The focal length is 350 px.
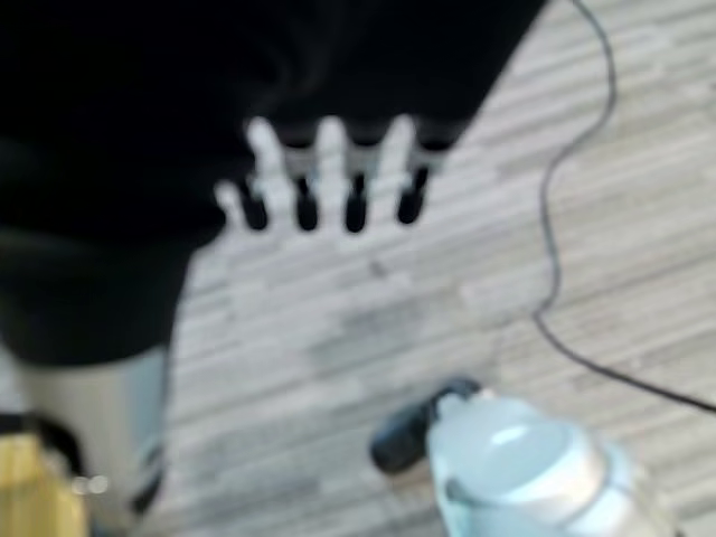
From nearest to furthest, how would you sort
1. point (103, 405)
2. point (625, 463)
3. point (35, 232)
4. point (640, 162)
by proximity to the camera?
point (35, 232) < point (103, 405) < point (625, 463) < point (640, 162)

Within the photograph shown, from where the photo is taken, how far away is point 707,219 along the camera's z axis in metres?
0.567

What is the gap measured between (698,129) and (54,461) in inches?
37.59

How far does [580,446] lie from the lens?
0.567 ft

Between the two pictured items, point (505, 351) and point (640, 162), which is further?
point (640, 162)

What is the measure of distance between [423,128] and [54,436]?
0.132 metres

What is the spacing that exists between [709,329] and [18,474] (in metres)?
0.986

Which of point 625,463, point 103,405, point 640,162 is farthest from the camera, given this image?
point 640,162

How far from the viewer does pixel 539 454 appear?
181 mm

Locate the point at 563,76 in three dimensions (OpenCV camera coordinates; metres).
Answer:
(0.440, -0.415, 0.701)

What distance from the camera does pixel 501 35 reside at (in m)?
0.074

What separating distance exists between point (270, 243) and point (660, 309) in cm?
63.8

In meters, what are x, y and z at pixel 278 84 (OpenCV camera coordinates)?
(-0.012, -0.037, 0.064)

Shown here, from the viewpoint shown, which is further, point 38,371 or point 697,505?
point 697,505

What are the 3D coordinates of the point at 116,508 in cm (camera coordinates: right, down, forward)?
(-7.6, 7.5, 11.8)

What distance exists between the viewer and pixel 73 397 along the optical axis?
0.087 meters

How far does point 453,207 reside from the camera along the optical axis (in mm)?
633

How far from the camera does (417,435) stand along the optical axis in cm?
48.5

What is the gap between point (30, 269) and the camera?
2.60 inches

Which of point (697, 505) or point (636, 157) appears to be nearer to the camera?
point (697, 505)

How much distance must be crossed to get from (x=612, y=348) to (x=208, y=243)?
62.7 centimetres

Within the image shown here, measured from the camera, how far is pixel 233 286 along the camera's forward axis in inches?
25.16

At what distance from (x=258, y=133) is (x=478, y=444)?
72.4 centimetres
